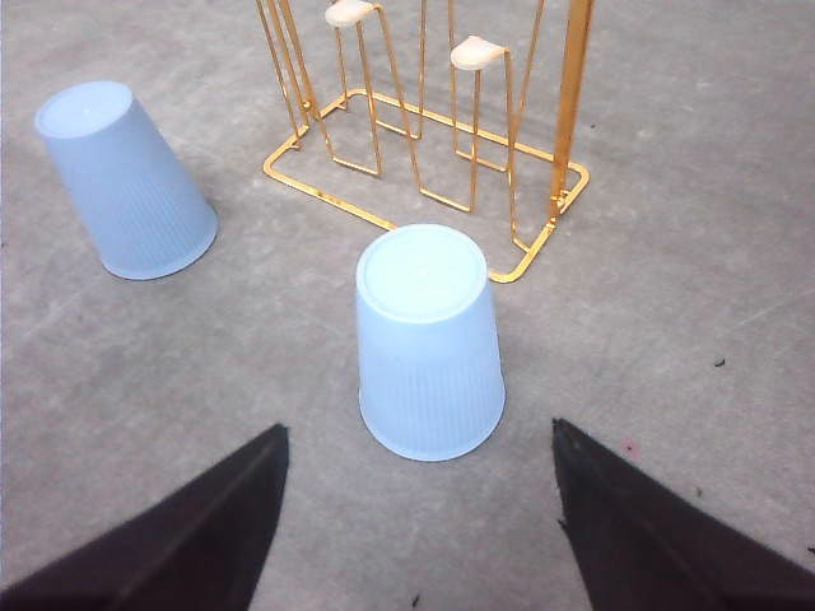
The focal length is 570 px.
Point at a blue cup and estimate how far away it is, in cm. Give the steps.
Position in the image: (145, 215)
Edge pixels: (74, 203), (173, 154)
Span in the image = sqrt((173 - 74)**2 + (203 - 154)**2) = 110 px
Real span ~ 6.7 cm
Depth = focal length * real span / span in the image = 570 * 6.7 / 110 = 34.7 cm
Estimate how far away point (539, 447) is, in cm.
30.6
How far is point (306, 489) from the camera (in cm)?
30.1
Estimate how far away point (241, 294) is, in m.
0.385
